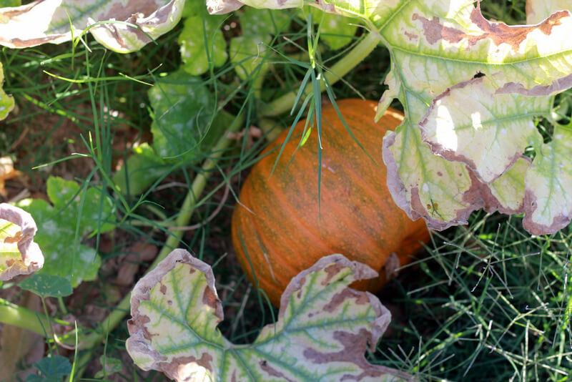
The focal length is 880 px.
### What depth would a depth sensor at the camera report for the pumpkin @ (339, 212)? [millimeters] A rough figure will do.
About 966 millimeters.

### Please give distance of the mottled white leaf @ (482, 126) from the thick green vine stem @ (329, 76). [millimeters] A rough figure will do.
About 240 millimeters.

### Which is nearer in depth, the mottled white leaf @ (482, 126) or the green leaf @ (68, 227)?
The mottled white leaf.

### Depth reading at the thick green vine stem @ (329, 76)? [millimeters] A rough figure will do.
About 1030 millimeters.

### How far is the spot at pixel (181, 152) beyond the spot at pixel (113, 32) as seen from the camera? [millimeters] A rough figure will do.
About 186 millimeters.

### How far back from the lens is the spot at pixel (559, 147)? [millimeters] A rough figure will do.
About 893 millimeters.

